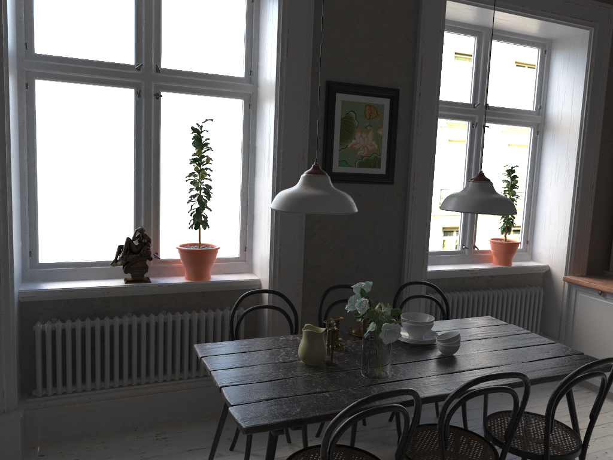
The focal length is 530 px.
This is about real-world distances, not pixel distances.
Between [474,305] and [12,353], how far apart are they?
10.1 ft

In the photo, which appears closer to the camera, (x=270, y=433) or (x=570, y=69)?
(x=270, y=433)

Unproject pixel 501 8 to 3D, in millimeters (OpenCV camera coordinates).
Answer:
(1198, -1535, 3681)

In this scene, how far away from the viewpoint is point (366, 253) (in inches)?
138

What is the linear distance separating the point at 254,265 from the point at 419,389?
63.6 inches

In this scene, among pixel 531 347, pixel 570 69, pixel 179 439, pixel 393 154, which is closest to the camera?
pixel 531 347

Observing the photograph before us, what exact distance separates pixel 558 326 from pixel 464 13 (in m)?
2.57

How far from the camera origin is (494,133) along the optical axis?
8804mm

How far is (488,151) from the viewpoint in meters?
8.80

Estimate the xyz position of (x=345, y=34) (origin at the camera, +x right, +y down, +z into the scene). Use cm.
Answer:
(10, -120, 324)

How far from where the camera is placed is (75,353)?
9.98ft

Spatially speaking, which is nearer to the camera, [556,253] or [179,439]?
[179,439]

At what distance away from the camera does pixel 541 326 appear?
14.8 feet

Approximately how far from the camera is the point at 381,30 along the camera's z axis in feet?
11.0

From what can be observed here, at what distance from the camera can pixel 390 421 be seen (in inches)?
137

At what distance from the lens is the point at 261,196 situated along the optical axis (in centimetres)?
337

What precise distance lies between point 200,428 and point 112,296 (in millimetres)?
982

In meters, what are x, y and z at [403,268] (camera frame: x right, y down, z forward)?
(0.50, 0.26, 3.63)

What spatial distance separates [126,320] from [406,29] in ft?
8.14

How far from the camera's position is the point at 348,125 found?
332 centimetres

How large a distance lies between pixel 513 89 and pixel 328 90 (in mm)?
6578

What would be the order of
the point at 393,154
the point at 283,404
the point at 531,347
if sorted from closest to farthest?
1. the point at 283,404
2. the point at 531,347
3. the point at 393,154
